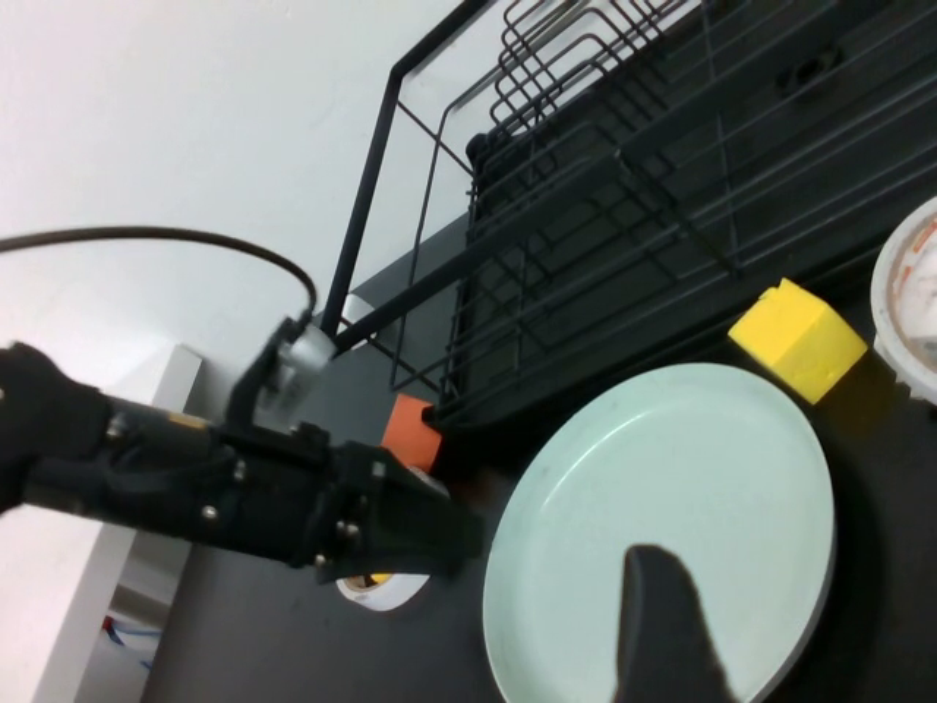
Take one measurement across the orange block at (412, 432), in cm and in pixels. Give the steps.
True span ≈ 3.8 cm
Edges: (387, 424), (441, 442)
Span in pixels = sqrt((441 - 387)^2 + (442 - 424)^2) = 57 px
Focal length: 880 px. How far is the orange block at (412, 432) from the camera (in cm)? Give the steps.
Distance = focal length * true span / span in pixels = 880 * 3.8 / 57 = 58.7 cm
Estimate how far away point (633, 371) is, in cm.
50.4
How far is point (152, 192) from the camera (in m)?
0.84
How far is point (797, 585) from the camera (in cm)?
36.2
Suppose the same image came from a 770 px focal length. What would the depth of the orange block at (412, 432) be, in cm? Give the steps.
Distance = focal length * true span / span in pixels = 770 * 3.8 / 57 = 51.3 cm
